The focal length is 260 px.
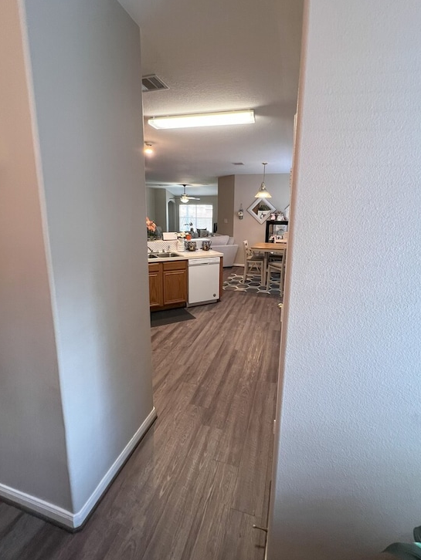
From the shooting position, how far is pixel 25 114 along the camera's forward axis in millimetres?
910

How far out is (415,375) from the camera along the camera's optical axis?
77cm

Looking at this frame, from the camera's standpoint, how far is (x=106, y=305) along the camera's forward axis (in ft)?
4.60

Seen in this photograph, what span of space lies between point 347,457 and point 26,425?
55.8 inches

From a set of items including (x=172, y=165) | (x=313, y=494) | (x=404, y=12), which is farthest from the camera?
(x=172, y=165)

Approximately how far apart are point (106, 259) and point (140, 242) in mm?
364

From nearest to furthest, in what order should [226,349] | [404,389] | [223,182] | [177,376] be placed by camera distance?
[404,389] → [177,376] → [226,349] → [223,182]

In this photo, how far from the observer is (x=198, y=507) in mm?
1467

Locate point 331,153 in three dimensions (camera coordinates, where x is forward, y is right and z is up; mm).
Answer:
(669, 324, 343)

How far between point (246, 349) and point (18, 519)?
7.22ft

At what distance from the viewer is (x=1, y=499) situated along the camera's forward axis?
59.0 inches

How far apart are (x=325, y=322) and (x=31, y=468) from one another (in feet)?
5.32

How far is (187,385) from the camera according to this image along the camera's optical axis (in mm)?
2442

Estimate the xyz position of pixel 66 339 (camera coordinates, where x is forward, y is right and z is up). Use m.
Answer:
(1.16, -0.64, -0.25)

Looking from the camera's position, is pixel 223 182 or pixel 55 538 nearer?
pixel 55 538

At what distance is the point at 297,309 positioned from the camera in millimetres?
786

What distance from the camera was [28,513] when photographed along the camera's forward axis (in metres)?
1.44

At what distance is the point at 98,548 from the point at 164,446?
59 centimetres

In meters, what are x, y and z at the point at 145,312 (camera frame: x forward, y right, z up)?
(1.84, -0.46, -0.22)

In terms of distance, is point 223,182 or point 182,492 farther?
point 223,182

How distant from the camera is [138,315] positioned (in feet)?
5.72

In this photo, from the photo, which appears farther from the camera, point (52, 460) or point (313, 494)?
point (52, 460)

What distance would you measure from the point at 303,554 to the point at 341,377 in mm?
720
